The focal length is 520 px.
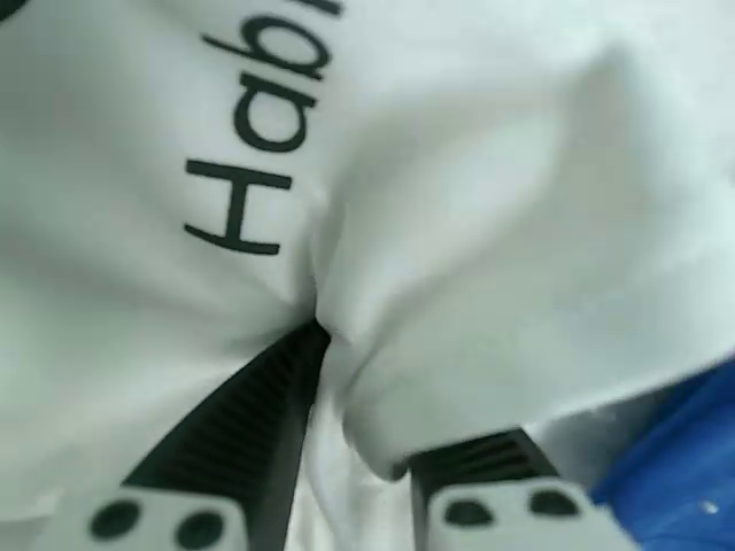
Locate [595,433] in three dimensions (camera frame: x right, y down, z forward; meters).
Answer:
(0.052, 0.038, 0.126)

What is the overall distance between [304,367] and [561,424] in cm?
6.5

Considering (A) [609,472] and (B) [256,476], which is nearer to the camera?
(B) [256,476]

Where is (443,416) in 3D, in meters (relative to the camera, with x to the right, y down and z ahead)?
(0.015, 0.032, 0.119)

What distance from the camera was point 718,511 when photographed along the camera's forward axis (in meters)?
0.108

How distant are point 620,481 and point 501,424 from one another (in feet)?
0.118

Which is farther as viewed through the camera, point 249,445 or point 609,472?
point 609,472

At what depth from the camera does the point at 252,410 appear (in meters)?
0.117

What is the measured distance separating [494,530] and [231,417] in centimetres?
6.0

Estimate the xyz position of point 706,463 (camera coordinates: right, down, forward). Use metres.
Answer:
(0.068, 0.039, 0.108)

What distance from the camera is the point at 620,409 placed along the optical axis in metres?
0.121

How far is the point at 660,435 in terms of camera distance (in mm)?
121

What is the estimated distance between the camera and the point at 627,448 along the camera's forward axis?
0.128m

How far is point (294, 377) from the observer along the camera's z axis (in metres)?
0.130

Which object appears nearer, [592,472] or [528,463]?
[528,463]

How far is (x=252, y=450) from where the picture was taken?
106 millimetres

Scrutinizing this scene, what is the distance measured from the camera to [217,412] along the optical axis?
11.5cm

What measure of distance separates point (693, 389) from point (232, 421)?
10.3cm

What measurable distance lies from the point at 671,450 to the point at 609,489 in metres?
0.021

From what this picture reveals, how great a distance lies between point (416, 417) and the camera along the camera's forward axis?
0.121 meters

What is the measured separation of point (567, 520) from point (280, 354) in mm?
79
